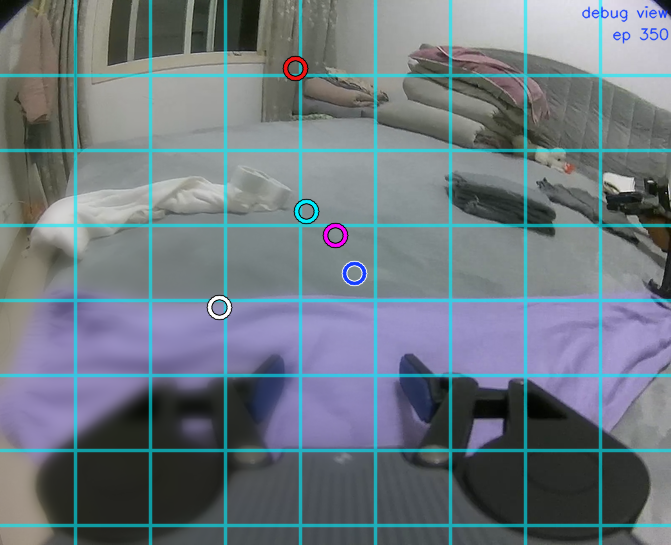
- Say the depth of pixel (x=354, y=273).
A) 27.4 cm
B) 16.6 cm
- A
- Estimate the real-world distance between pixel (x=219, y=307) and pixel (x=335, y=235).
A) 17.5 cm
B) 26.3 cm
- A
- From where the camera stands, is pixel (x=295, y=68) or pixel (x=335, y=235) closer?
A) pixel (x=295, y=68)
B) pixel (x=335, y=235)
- B
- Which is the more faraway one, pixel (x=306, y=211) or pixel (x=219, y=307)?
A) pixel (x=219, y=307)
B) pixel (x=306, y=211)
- B
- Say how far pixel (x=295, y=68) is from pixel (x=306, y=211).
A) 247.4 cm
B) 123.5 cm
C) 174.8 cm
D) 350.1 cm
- A
